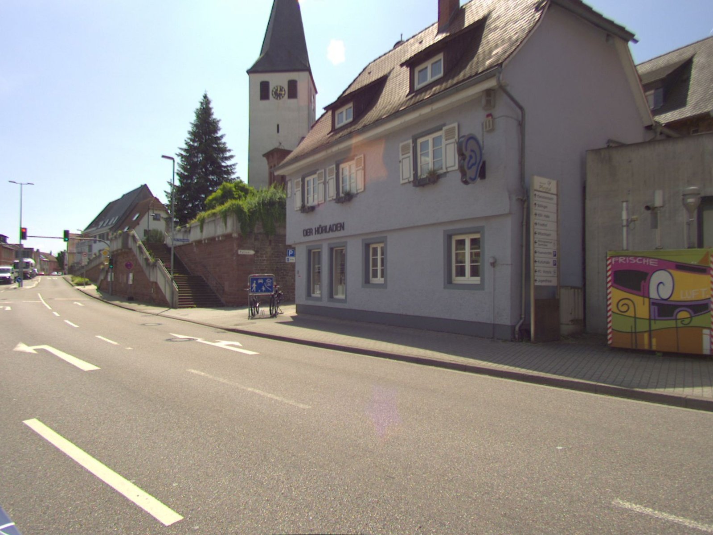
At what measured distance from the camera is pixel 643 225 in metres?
10.8

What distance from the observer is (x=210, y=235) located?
26.2 meters

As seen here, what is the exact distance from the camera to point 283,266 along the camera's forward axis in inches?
1001

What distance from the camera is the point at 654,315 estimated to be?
28.1ft

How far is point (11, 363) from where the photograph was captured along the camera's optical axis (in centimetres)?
756

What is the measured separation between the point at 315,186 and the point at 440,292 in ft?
24.3

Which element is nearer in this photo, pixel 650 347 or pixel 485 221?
pixel 650 347

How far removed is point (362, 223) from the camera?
14.0m

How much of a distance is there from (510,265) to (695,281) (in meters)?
3.10

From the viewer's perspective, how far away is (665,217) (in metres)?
10.7

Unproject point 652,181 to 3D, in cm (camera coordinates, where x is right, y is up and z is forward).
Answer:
(679, 192, 1082)

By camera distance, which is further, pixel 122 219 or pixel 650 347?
pixel 122 219

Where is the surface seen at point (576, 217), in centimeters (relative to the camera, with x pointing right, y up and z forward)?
(540, 119, 1143)

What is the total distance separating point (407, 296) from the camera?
12532mm

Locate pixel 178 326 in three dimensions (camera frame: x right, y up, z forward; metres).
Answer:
(-6.36, -2.03, 15.37)

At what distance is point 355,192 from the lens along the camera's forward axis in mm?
14441

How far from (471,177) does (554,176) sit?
2402 millimetres

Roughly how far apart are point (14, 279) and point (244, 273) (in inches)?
2150

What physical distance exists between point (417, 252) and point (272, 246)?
14.5 metres

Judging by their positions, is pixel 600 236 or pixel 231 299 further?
pixel 231 299

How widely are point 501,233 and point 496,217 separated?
1.29 feet

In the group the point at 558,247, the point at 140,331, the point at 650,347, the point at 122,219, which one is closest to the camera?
the point at 650,347

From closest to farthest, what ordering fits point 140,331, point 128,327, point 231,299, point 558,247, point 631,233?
point 558,247 → point 631,233 → point 140,331 → point 128,327 → point 231,299
